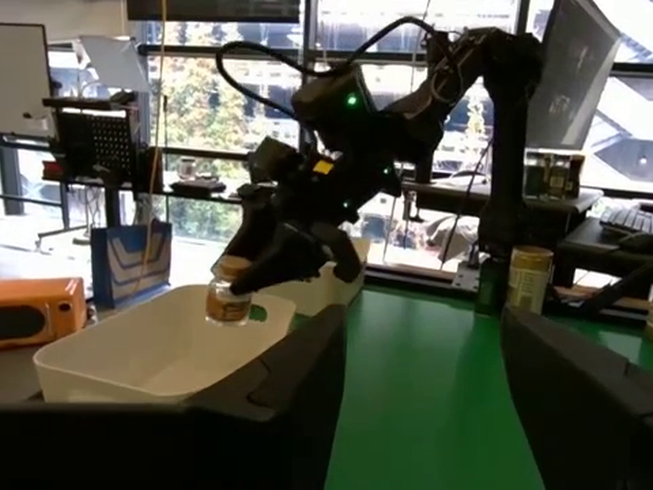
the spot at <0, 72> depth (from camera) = 325.2 centimetres.
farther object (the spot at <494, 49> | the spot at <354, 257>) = The spot at <494, 49>.
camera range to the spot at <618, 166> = 265.7 centimetres.
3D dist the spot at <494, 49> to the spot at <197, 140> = 336.1 centimetres.
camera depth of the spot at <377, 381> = 47.4 centimetres.
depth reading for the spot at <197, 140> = 361.9 centimetres.
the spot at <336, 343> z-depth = 9.0 centimetres.
